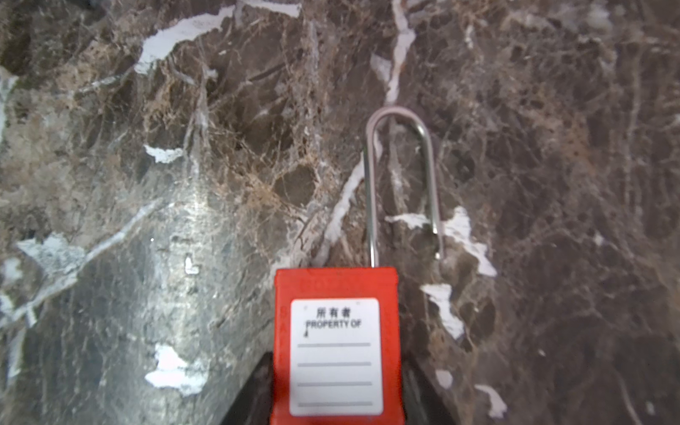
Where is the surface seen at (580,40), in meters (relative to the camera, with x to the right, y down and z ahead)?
(0.103, -0.069, 0.123)

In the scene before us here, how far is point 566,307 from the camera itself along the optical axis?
11.0 centimetres

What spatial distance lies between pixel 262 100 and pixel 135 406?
0.12 meters

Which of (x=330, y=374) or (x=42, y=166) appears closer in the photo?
(x=330, y=374)

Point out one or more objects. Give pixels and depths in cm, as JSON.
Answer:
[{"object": "marble counter", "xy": [106, 170], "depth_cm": 11.7}, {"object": "red padlock", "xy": [335, 285], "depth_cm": 8.8}, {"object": "lock", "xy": [337, 347], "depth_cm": 8.5}]

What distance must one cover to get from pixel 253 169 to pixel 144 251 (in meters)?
0.05

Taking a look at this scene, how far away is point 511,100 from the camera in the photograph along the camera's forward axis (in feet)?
0.39

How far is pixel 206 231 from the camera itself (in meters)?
0.11

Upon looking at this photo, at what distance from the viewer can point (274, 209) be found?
0.11 m

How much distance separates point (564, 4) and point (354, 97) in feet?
0.33

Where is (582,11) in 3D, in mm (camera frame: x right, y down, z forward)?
(106, -82, 125)

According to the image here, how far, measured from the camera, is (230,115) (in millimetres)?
119

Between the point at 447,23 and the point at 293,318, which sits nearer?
the point at 293,318

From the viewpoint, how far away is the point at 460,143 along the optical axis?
0.12m

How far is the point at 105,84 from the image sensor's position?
0.398ft

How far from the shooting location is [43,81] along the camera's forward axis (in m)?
0.12

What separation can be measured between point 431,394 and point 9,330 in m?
0.16
